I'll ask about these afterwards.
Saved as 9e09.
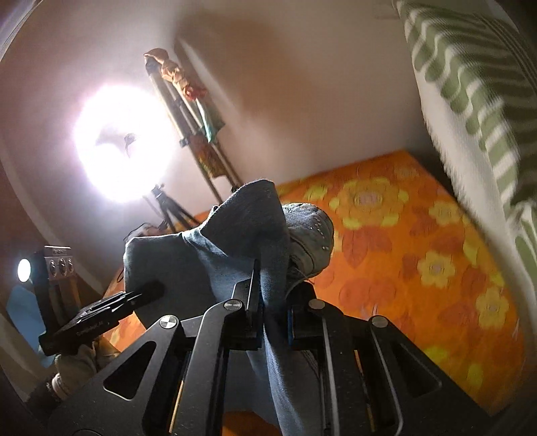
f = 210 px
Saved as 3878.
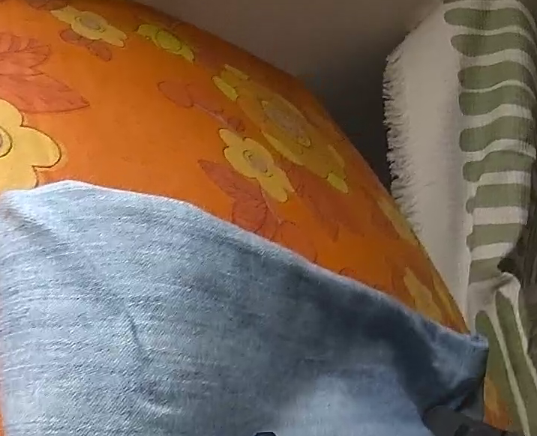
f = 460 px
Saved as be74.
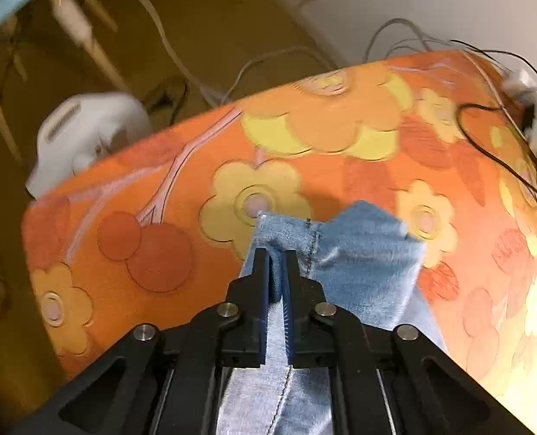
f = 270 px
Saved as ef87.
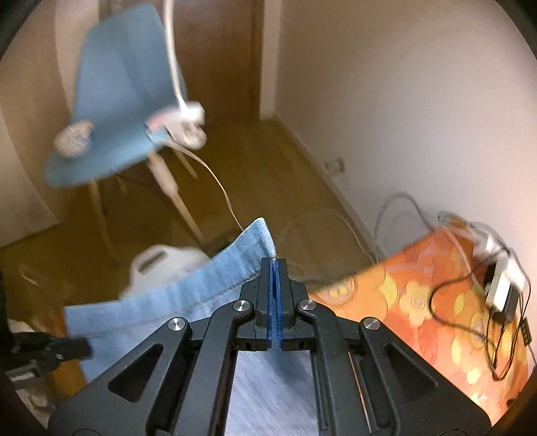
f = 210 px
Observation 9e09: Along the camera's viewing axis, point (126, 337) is 37.5 cm out.
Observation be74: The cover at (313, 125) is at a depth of 17.5 cm.
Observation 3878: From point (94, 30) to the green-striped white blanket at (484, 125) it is 46.0 cm.
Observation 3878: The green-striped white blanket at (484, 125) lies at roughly 54.5 cm from the camera.
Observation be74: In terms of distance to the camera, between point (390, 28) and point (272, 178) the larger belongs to point (390, 28).
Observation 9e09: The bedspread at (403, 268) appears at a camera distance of 26.0 cm.
